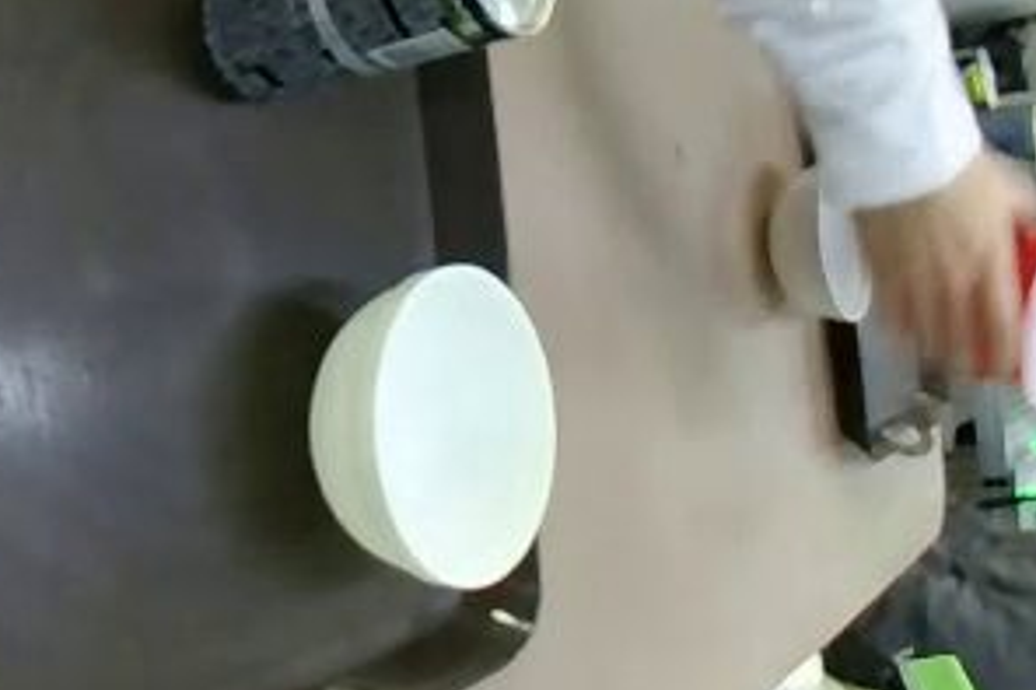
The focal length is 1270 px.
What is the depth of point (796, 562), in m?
0.855
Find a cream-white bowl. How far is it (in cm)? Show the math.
Location: (432, 394)
Edges: (432, 271), (432, 579)
Size in the image = 579 - 271 = 308 px
True size ~ 10.2 cm
Distance from the camera = focal length * true size / size in the image = 1270 * 10.2 / 308 = 42.1 cm
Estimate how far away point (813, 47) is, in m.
0.591
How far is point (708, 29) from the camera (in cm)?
83.1
